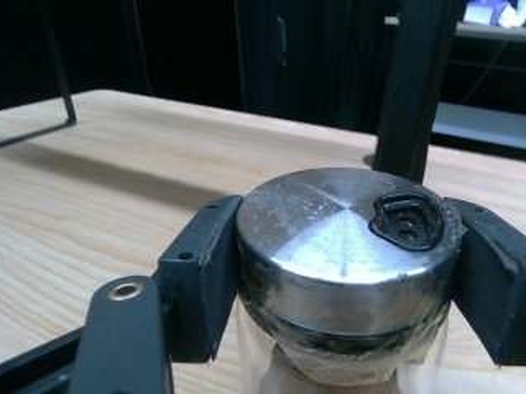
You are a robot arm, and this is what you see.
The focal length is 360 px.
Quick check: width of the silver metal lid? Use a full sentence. Side to side, the width of the silver metal lid is about 4 cm.
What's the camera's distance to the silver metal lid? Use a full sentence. The silver metal lid lies at roughly 7 cm from the camera.
